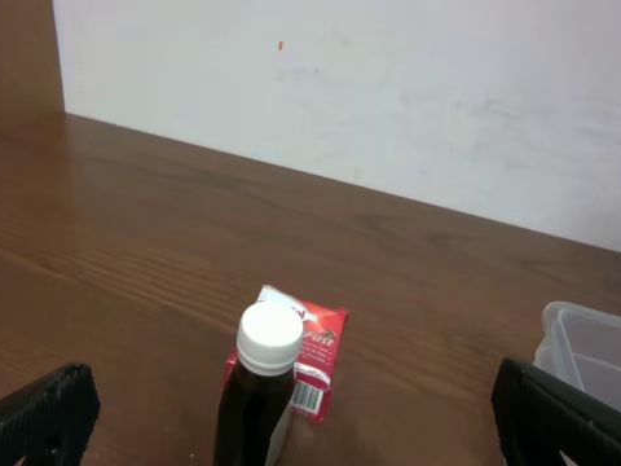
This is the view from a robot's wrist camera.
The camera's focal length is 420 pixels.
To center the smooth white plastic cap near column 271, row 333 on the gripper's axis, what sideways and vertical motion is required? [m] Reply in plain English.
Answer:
To line the gripper up with the smooth white plastic cap near column 271, row 333 in its own frame, it should move 0.006 m to the left and 0.051 m down.
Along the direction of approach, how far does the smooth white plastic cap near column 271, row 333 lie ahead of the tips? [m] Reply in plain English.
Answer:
Along the gripper's pointing direction, the smooth white plastic cap near column 271, row 333 lies ahead of the fingertips by 0.079 m.
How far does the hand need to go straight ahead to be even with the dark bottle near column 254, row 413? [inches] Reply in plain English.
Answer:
To be level with the dark bottle near column 254, row 413, the gripper must still advance 2.8 in.
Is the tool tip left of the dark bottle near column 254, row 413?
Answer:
No
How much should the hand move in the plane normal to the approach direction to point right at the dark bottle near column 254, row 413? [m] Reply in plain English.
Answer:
Aligning the claw with the dark bottle near column 254, row 413 in the gripper's own frame takes 0.015 m to the left and 0.091 m down.
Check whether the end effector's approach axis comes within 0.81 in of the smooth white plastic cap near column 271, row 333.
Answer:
No
